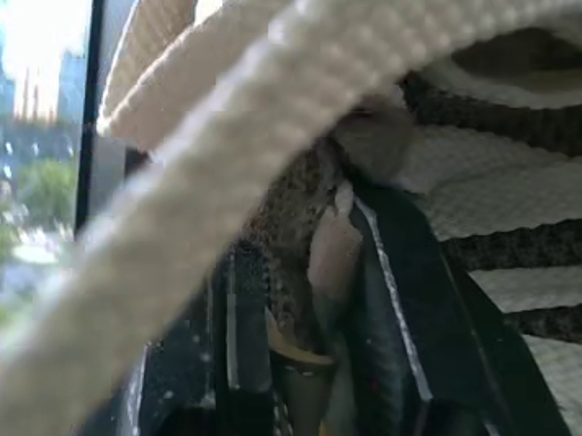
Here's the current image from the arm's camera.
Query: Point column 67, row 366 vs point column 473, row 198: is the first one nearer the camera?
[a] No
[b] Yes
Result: [b]
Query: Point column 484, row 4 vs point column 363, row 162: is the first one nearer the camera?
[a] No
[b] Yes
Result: [b]
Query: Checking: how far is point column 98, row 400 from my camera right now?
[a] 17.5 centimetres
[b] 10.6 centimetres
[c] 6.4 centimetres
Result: [c]
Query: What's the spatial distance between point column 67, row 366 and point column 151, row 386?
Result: 0.8 centimetres
